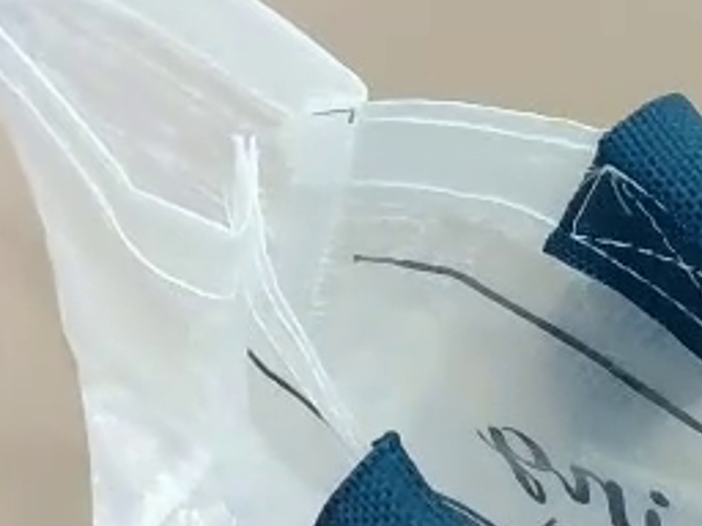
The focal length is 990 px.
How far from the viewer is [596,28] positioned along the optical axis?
41.8 cm

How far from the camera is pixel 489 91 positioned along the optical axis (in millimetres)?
405

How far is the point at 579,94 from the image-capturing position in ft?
1.343

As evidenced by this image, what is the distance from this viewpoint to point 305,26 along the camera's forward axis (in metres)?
0.403

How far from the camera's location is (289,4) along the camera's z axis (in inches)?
15.94

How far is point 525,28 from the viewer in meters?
0.414

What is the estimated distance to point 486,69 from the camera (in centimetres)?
40.7

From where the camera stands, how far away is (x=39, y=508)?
35.5cm

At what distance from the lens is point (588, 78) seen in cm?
41.1

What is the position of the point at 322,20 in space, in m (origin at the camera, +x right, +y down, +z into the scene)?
(-0.013, -0.101, 0.405)

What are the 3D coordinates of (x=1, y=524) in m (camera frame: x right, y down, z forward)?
(-0.135, 0.095, 0.352)

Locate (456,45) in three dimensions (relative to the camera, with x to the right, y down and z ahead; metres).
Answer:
(0.043, -0.092, 0.409)
